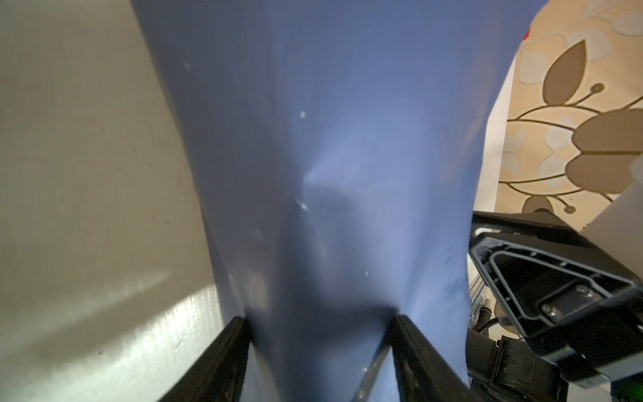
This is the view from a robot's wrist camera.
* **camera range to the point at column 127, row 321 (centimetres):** 9.2
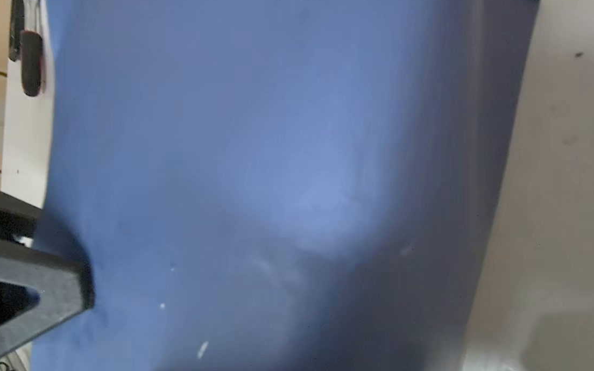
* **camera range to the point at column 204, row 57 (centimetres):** 8.0
